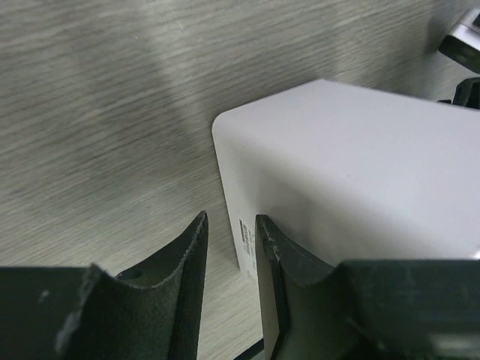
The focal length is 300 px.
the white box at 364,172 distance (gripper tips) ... 7 cm.
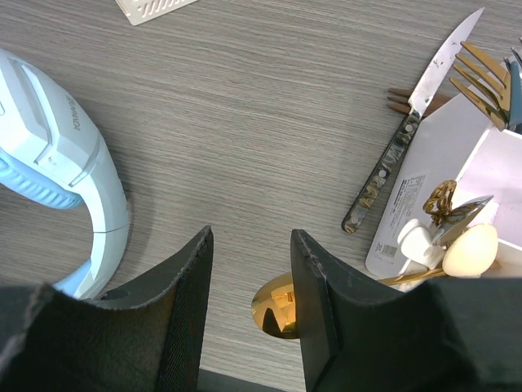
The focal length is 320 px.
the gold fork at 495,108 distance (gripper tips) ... 13 cm.
